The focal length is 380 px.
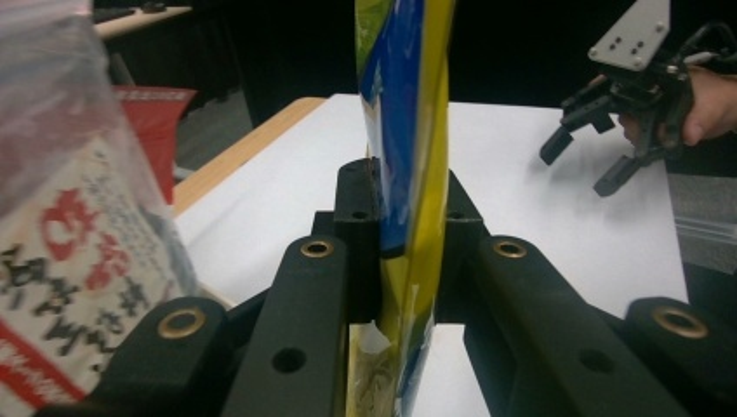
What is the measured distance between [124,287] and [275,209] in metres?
0.282

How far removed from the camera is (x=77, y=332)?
0.476 ft

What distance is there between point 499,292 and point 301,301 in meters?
0.036

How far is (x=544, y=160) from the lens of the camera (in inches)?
16.66

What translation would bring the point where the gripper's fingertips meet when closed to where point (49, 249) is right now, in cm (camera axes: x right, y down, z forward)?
(-12.2, 2.0, 3.0)

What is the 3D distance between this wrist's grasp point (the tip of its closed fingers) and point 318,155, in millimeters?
451

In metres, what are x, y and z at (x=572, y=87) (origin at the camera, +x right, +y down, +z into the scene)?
(0.368, -0.219, 0.677)

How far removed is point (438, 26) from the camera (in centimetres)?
6.1

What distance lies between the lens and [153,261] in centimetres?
19.8

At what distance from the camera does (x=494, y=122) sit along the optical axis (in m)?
0.568

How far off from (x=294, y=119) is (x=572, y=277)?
21.29 inches

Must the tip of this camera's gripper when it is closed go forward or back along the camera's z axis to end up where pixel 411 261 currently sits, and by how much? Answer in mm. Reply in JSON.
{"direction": "back", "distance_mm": 32}

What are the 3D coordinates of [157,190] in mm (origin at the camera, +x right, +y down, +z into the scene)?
(-122, -11, 217)

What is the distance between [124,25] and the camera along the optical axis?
45.46 inches

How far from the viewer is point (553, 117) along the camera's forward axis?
56.0 cm

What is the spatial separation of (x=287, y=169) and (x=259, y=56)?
1.193m

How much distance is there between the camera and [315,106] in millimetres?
740

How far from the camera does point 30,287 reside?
0.130m

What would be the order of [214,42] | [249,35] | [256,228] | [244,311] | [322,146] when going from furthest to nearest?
[214,42] > [249,35] > [322,146] > [256,228] > [244,311]

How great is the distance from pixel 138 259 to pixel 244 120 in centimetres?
236.1

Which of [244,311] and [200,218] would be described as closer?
[244,311]

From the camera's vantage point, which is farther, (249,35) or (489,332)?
(249,35)

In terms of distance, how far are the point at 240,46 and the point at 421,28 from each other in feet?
5.383

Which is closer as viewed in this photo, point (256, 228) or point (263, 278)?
point (263, 278)

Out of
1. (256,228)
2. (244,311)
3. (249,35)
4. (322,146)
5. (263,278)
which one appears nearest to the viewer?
(244,311)

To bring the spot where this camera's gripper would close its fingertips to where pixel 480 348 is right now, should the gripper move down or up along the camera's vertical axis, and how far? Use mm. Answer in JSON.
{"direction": "down", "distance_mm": 34}

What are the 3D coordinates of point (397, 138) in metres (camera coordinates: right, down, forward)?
(0.005, -0.013, 0.072)
